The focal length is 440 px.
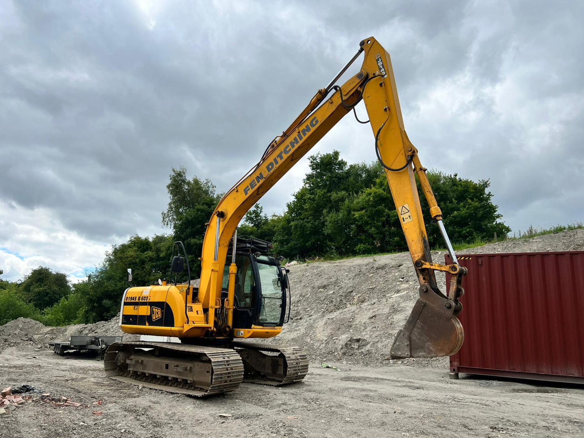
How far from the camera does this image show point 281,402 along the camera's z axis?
22.1ft

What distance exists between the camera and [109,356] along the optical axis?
9520 millimetres

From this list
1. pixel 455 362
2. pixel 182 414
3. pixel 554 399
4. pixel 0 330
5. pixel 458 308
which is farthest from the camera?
pixel 0 330

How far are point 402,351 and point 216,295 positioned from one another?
395 cm

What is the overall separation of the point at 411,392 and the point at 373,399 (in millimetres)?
1100

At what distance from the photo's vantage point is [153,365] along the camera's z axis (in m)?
8.31

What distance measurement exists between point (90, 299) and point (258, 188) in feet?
89.2

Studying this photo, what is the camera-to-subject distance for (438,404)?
6.58 m

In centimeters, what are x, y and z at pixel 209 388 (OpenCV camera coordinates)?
(-128, 263, 684)

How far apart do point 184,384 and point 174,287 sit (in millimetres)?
1748

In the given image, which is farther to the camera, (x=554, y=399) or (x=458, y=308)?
(x=554, y=399)

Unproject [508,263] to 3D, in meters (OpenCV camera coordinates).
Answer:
(4.56, 0.94, 9.33)

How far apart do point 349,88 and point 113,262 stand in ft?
159

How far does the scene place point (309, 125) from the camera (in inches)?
293

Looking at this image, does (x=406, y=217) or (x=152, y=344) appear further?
(x=152, y=344)

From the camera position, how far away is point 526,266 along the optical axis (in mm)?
9176

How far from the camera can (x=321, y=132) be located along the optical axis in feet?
24.6

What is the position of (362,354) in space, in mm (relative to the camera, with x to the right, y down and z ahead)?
(2075, 3993, 12998)

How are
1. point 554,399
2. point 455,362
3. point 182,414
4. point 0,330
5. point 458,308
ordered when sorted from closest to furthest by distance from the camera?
point 458,308, point 182,414, point 554,399, point 455,362, point 0,330

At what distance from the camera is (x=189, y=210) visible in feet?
125

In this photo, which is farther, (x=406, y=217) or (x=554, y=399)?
(x=554, y=399)

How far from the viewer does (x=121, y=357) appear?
9.31 m

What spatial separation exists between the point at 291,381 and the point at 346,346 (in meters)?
5.58
